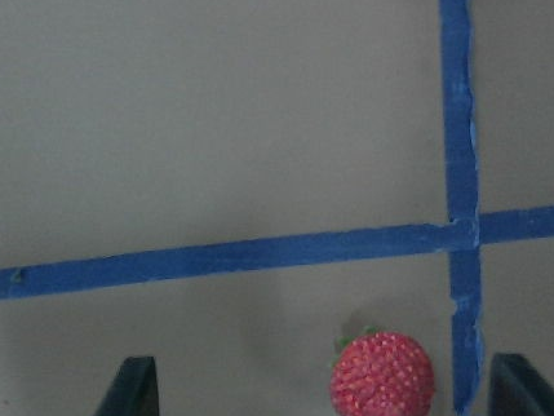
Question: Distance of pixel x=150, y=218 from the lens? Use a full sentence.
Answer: Measured from the camera, pixel x=150, y=218 is 7.2 inches away.

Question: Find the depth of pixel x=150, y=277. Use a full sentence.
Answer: Pixel x=150, y=277 is at a depth of 7.4 inches.

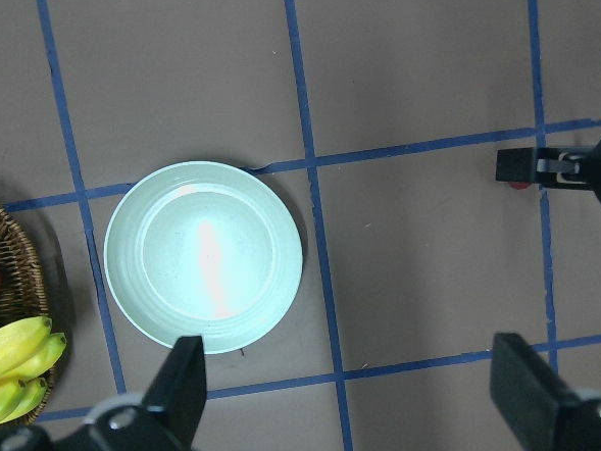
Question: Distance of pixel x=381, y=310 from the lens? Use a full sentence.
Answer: Measured from the camera, pixel x=381, y=310 is 20.3 inches away.

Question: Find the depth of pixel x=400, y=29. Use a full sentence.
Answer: Pixel x=400, y=29 is at a depth of 18.6 inches.

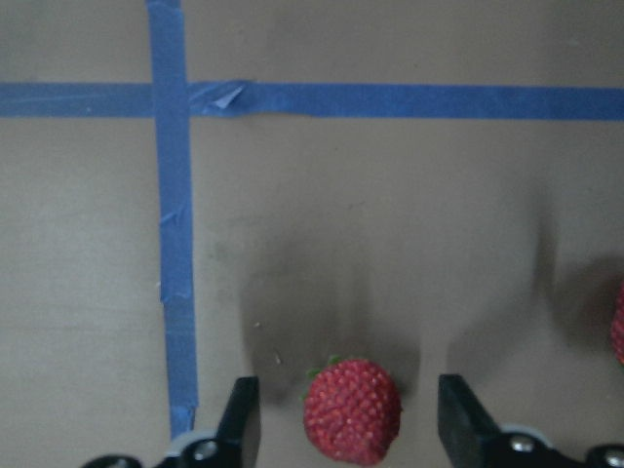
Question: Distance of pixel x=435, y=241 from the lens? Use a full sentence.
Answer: Measured from the camera, pixel x=435, y=241 is 5.8 inches away.

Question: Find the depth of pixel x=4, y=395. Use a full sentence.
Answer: Pixel x=4, y=395 is at a depth of 6.0 inches.

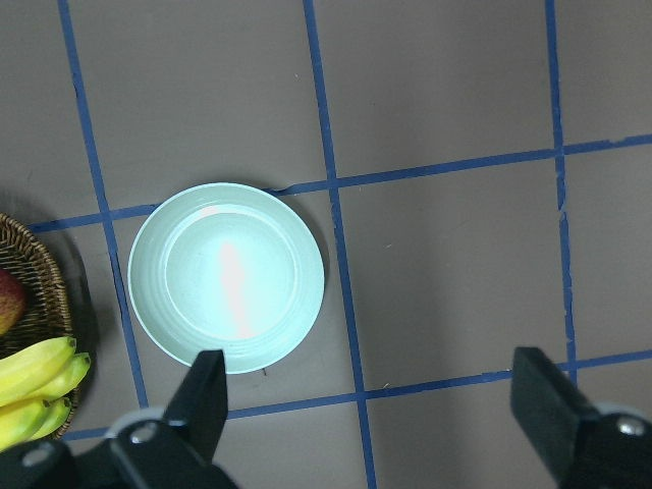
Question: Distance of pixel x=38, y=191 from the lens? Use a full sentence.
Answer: Measured from the camera, pixel x=38, y=191 is 19.3 inches away.

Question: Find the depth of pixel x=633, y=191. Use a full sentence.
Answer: Pixel x=633, y=191 is at a depth of 19.9 inches.

